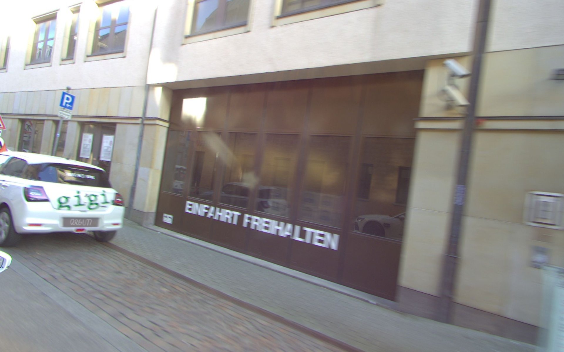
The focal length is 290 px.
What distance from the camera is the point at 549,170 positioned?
3944 millimetres

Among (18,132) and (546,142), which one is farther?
(18,132)

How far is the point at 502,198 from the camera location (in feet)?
13.8

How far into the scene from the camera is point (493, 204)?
4252 millimetres

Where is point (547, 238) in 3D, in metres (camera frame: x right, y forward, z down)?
(3.54, 3.89, 0.71)

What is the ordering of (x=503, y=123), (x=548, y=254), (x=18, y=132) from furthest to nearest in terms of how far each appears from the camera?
(x=18, y=132) → (x=503, y=123) → (x=548, y=254)

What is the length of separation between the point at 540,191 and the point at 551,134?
29.6 inches

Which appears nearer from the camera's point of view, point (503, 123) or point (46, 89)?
point (503, 123)

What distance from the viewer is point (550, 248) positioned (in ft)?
12.7

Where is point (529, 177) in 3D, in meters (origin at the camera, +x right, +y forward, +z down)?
(3.44, 4.05, -0.09)

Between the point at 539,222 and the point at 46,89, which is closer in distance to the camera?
the point at 539,222

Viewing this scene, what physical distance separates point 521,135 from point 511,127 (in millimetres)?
173

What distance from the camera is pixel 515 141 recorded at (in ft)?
13.7

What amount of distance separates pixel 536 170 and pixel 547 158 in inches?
7.8

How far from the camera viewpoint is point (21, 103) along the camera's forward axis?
12.9m

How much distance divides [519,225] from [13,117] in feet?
60.2

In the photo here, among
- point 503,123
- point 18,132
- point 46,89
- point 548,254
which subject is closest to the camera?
point 548,254

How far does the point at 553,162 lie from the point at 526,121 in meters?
0.64

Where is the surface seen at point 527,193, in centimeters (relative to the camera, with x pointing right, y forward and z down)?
(340, 404, 13)

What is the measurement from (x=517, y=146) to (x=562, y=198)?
2.76 ft

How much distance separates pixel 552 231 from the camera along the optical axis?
3877 mm

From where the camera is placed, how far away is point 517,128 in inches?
163

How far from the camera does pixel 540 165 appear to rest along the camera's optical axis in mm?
3996
